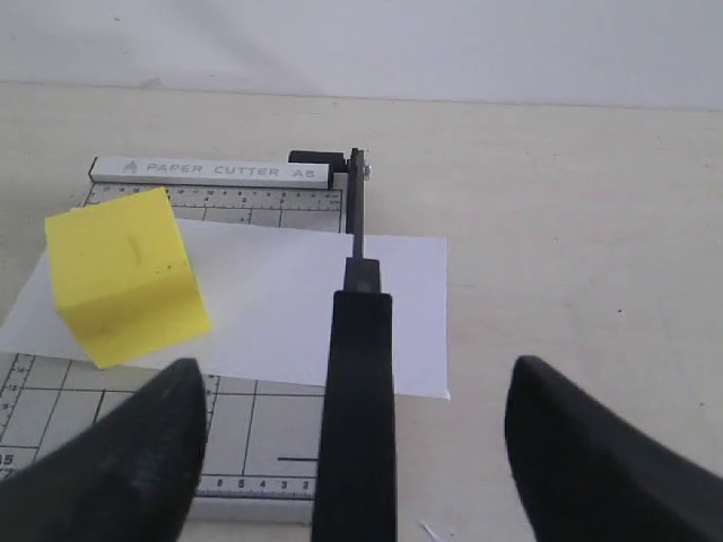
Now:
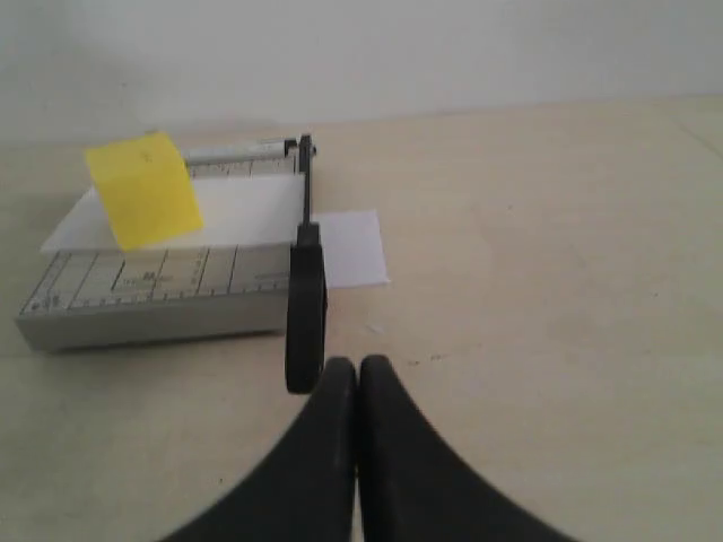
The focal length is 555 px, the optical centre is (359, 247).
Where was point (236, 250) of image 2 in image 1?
[255, 389]
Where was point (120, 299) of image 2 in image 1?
hidden
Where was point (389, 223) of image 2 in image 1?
[459, 313]
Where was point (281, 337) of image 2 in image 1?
[308, 527]
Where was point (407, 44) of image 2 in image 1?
[513, 11]
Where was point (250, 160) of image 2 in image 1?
[281, 190]
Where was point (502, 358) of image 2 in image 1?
out of view
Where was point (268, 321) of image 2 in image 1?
[292, 518]
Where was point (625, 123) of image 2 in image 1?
out of view
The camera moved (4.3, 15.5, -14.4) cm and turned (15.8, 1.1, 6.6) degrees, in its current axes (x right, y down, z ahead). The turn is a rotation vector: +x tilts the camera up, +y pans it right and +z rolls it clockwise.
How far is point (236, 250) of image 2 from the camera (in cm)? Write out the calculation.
Match in image 1: (255, 389)
Lens distortion: small
Without the rotation = (255, 389) rotated by (-15.8, -1.1, -6.6) degrees = (259, 584)
Shift in y = 584 - 250 = 334 px
Pixels from centre = 584 - 247 = 337 px
Depth = (focal length * move down - pixels from centre * move ahead) / shift = (555 * 15.5 - 337 * (-14.4)) / 334 = (8602.5 - (-4852.8)) / 334 = 13455.3 / 334 = 40.3 cm
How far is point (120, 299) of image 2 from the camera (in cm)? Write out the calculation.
Match in image 1: hidden, so can't triangulate
Depth by eye: about 36.4 cm
